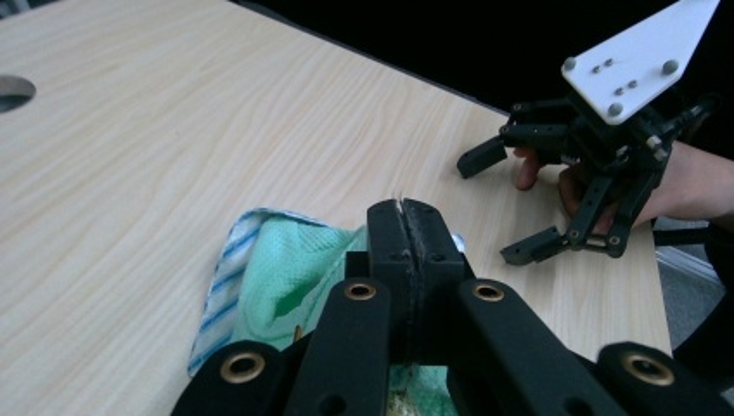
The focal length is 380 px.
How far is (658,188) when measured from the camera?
0.25m

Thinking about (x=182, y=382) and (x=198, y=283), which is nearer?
(x=182, y=382)

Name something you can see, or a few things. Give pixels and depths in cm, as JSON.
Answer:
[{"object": "cloth", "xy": [286, 278], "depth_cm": 22.6}]

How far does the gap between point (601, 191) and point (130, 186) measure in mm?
309

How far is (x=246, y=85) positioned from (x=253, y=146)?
0.08 m

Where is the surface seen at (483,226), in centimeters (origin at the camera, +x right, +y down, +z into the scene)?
(9.1, 1.4, 29.4)

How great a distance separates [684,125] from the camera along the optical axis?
219 mm

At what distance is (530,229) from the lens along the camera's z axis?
302 millimetres

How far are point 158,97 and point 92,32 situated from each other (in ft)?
0.38

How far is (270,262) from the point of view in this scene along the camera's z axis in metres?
0.23

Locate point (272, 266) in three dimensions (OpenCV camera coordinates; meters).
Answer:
(-0.057, 0.035, 0.228)

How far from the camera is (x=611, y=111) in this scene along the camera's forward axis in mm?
206

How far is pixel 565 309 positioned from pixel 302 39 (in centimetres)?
36.4

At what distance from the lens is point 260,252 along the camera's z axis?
229 mm

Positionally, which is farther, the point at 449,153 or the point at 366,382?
the point at 449,153

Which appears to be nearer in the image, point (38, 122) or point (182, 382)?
point (182, 382)

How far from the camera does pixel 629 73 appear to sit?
0.21m

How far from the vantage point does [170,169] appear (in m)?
0.27
